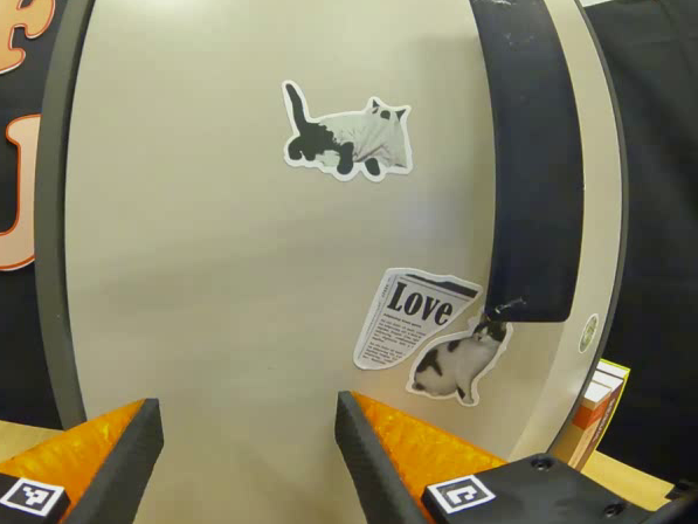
- estimated depth of the point at (14, 338) (centimeters): 48.9
- distance from the point at (287, 12) to the point at (248, 52) (centimeters): 3.2
- measured distance the point at (327, 359) to the point at (311, 226) (centimeters): 6.7
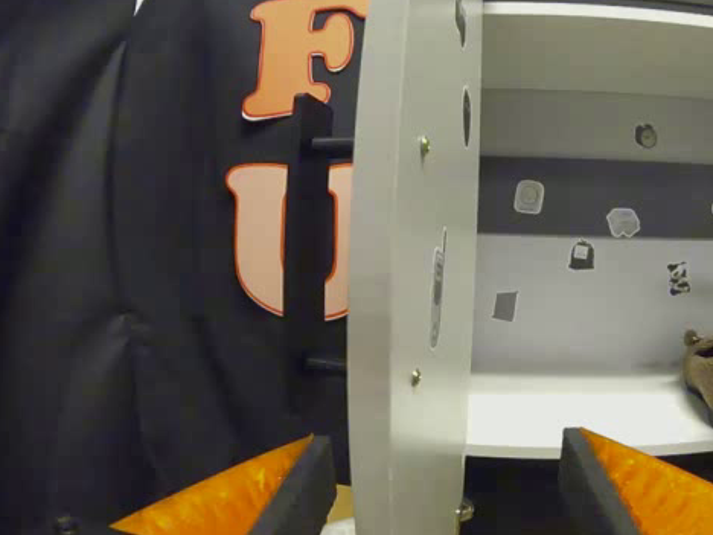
- estimated depth of the point at (174, 182) (centimeters): 100.8
- distance from the point at (104, 467) to the point at (150, 198) (centimeters): 68.3
- measured distance the point at (546, 76) to the point at (387, 214) (centimeters): 52.4
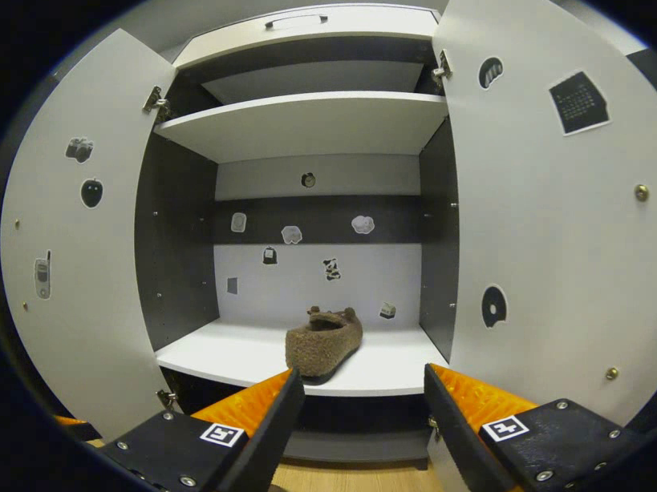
- estimated depth of the point at (374, 239) (centimeters): 59.4
- distance from the point at (167, 206) to the point at (450, 198) (centimeters): 51.6
- measured distance the point at (486, 91) to the point at (374, 239) (centimeters): 45.7
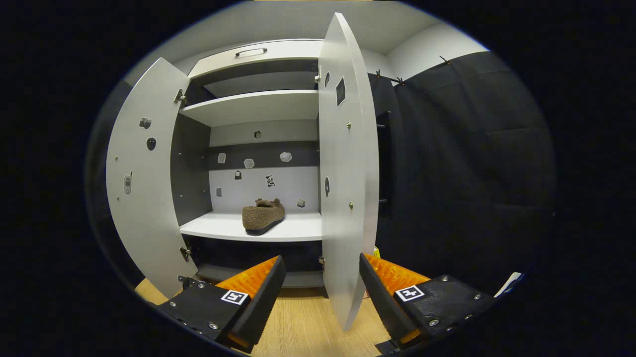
- estimated depth of the point at (342, 156) (centimeters): 19.6
- distance from the point at (398, 193) to the point at (441, 199) (centimeters): 30.2
- measured distance the point at (186, 199) to the point at (393, 184) (centimeters): 109.5
